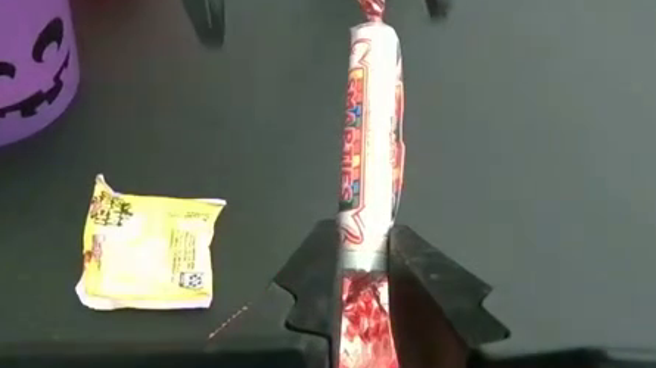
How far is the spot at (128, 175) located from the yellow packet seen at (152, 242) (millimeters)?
56 mm

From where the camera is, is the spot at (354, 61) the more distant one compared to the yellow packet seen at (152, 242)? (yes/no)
No

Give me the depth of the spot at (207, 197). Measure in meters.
0.298 m

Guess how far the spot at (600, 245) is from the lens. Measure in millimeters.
333 mm

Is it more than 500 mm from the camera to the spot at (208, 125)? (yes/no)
No

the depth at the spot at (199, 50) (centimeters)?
35.5 cm

